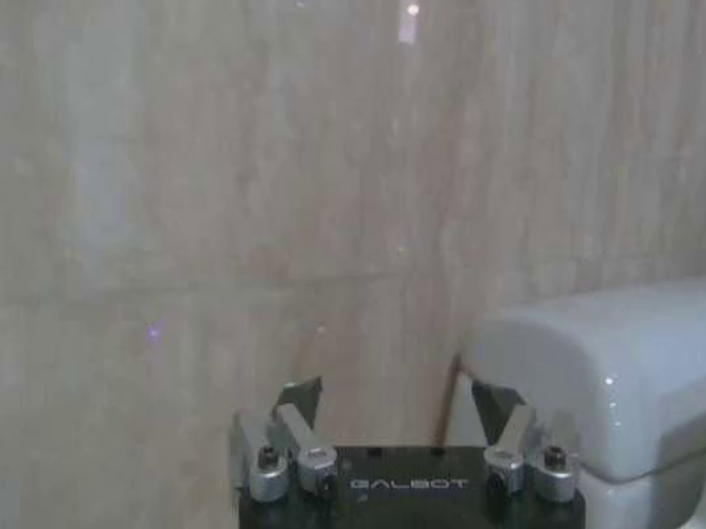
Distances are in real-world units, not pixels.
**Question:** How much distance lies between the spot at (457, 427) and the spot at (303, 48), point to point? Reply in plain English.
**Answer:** Just about 10.0 in.

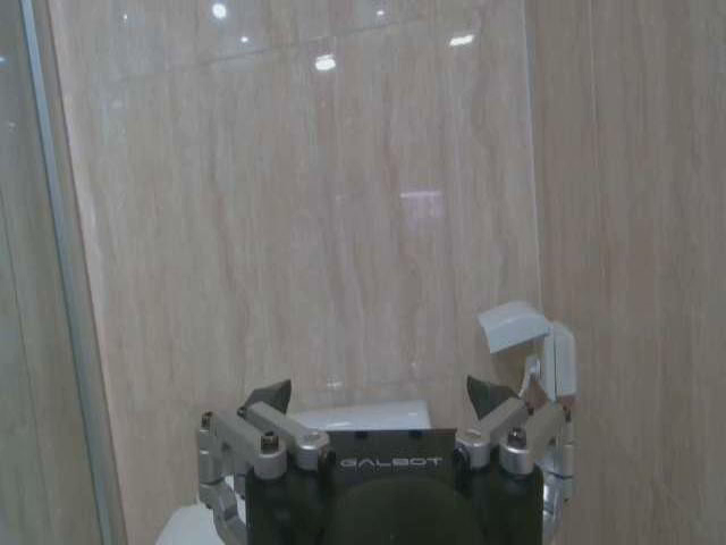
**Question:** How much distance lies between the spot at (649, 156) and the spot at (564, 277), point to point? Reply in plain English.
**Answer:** Just about 10.3 in.

